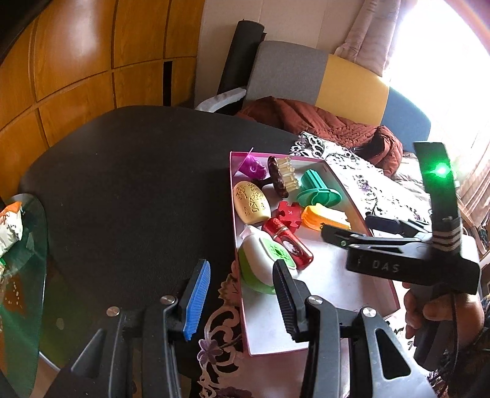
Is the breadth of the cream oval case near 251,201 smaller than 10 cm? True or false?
true
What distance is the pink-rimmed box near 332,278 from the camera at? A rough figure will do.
The depth is 20 cm.
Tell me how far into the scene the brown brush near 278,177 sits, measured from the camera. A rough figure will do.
Looks like 25 cm.
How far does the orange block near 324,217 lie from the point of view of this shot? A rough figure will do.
23 cm.
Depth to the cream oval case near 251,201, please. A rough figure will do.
The cream oval case near 251,201 sits about 24 cm away.
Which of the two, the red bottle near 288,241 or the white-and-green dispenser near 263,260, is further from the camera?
The red bottle is the farther one.
